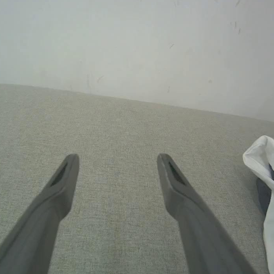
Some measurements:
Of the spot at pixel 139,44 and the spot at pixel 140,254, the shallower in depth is the spot at pixel 140,254.
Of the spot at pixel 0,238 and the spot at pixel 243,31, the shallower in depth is the spot at pixel 0,238.
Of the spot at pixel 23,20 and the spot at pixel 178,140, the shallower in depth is the spot at pixel 178,140.
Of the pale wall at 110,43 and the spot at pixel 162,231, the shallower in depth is the spot at pixel 162,231.
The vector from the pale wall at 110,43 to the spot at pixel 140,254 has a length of 54.4 centimeters.
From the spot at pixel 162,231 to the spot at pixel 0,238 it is 16.0 centimeters.
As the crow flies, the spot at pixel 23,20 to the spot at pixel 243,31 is 63.1 centimeters.
